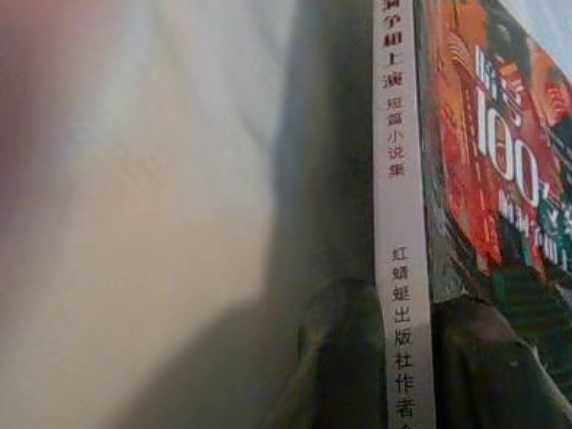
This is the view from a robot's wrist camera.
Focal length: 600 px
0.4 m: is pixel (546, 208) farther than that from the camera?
no
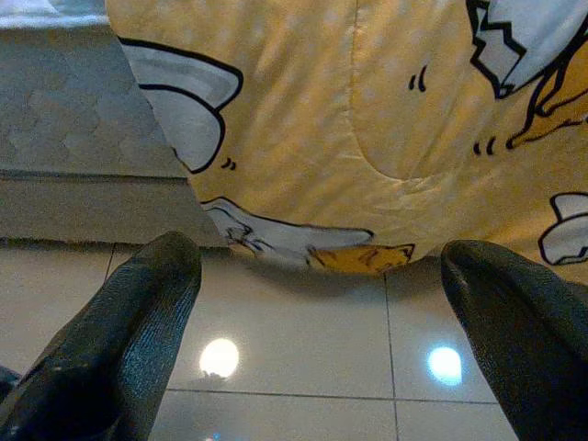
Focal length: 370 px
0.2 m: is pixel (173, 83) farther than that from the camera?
yes
